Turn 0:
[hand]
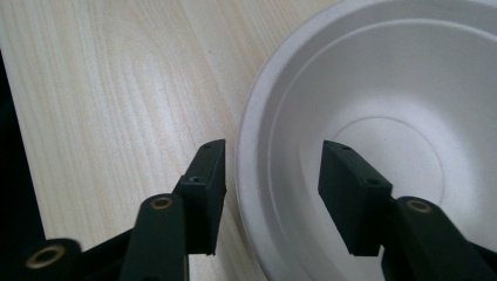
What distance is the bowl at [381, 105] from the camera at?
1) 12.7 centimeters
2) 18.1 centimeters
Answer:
1
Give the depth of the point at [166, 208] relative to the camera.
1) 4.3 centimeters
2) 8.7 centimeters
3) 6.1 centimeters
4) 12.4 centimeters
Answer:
3
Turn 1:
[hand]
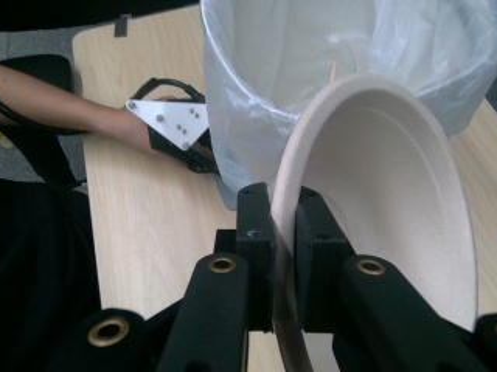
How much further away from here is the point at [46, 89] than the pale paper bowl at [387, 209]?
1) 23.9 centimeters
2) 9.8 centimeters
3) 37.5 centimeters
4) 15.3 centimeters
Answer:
1
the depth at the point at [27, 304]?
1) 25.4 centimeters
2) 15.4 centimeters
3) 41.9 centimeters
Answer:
3
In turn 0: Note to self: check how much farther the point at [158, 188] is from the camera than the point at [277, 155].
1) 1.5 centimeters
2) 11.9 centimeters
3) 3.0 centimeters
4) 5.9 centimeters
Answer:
3
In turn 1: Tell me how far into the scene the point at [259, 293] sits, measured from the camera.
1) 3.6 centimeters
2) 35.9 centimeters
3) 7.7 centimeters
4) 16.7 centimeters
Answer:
3
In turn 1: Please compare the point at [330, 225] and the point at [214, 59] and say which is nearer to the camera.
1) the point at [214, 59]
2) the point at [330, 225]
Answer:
2
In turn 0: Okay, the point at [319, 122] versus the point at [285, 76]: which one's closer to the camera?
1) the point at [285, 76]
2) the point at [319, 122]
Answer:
1
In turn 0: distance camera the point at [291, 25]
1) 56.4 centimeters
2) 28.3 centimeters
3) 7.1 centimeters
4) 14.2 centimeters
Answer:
4
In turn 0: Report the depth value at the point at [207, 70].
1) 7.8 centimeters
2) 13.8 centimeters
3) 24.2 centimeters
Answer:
2
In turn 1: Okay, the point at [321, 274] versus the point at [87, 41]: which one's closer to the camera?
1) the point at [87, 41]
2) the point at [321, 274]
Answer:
2
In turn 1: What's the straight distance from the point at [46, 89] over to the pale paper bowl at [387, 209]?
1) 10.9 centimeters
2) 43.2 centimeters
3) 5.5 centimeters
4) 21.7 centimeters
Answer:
2
